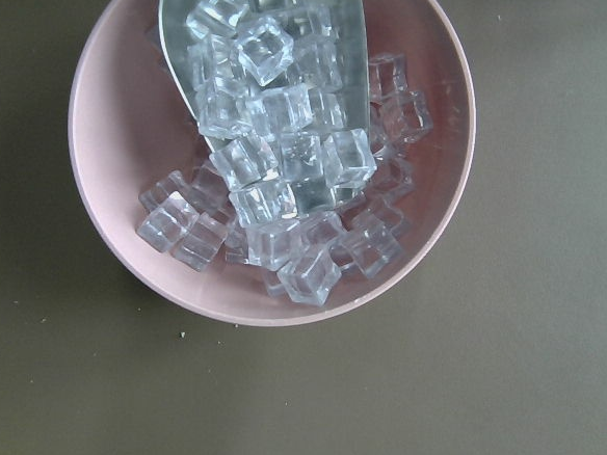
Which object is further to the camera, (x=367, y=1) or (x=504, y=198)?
(x=504, y=198)

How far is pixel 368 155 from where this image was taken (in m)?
0.24

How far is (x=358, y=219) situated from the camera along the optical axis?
0.872ft

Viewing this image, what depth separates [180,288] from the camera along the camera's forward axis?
246 millimetres

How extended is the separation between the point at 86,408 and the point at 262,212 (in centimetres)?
20.6

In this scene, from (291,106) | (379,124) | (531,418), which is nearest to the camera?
(291,106)

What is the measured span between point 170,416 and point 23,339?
117 mm

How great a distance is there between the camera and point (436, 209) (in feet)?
0.80

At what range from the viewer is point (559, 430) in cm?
31.7

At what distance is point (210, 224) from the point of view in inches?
10.69

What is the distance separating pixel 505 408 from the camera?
32.0 cm

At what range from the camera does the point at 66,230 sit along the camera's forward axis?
0.34 m

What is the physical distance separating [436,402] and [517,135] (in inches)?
7.37

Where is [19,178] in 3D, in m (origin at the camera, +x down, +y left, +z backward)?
(-0.035, 0.202, -0.339)

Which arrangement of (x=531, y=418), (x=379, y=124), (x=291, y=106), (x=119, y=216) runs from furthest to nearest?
(x=531, y=418)
(x=379, y=124)
(x=119, y=216)
(x=291, y=106)

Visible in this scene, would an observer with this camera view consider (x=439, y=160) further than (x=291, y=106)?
Yes

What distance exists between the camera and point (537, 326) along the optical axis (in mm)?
320

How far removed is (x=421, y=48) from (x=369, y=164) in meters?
0.08

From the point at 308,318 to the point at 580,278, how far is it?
7.99 inches

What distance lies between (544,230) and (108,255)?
0.30 metres

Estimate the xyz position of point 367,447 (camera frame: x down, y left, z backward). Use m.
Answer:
(0.147, -0.043, -0.323)

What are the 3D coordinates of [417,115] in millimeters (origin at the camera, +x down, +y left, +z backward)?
(-63, -64, -272)

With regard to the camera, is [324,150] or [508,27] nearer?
[324,150]
